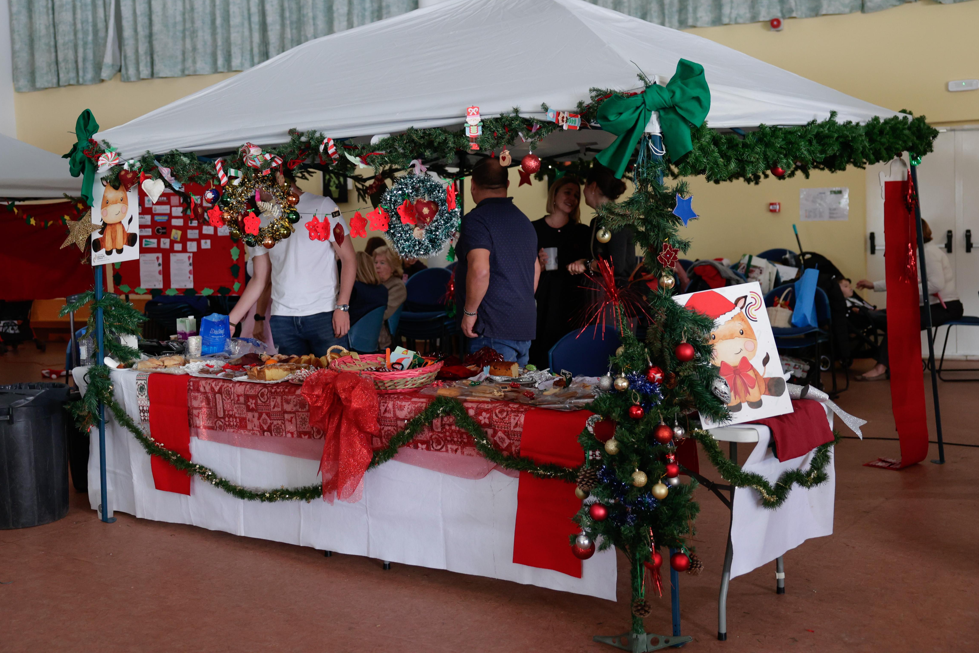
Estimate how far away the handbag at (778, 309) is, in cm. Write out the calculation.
Opposite edges: (787, 286), (787, 328)
Physical size ≈ 29.3 cm
Size in pixels = 328 - 286 = 42 px
Focal length ≈ 840 px
Depth = focal length · physical size / size in pixels = 840 · 29.3 / 42 = 586.0 cm
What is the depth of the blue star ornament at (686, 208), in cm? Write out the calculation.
Opposite edges: (685, 197), (685, 226)
Physical size ≈ 9.0 cm
Size in pixels = 226 - 197 = 29 px
Depth = focal length · physical size / size in pixels = 840 · 9.0 / 29 = 260.7 cm
